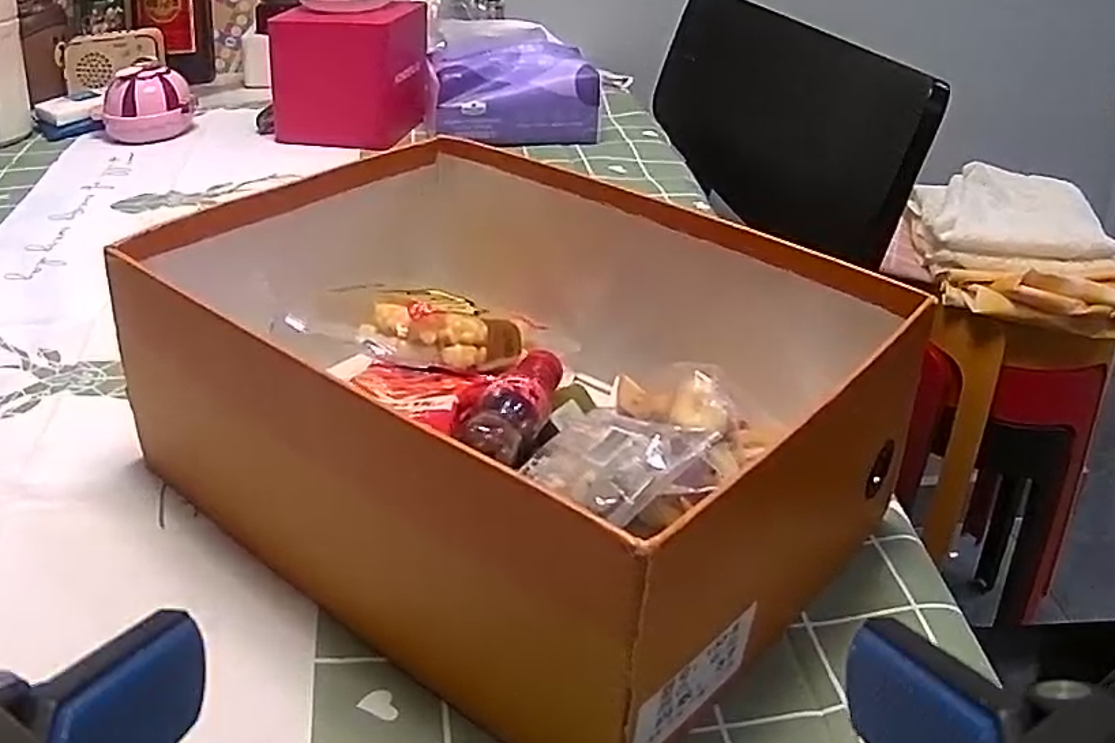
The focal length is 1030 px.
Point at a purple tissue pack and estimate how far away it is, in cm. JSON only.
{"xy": [503, 92], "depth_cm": 87.6}
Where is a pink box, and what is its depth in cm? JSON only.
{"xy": [352, 79], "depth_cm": 86.4}
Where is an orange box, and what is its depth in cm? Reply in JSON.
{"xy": [563, 633], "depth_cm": 29.5}
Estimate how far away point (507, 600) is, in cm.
30.8
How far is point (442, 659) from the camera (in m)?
0.35
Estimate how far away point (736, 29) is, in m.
0.95
